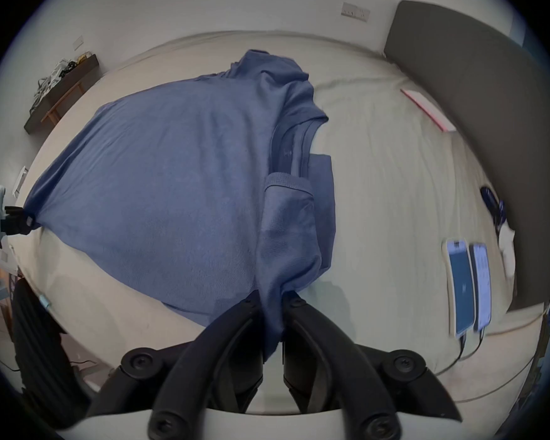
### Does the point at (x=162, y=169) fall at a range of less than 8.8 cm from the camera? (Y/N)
N.

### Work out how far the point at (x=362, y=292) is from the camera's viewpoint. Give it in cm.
The distance from the camera to the point at (x=362, y=292) is 16.4 cm.

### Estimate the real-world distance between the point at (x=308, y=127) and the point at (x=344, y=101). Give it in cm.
The direct distance between the point at (x=308, y=127) and the point at (x=344, y=101) works out to 15.3 cm.

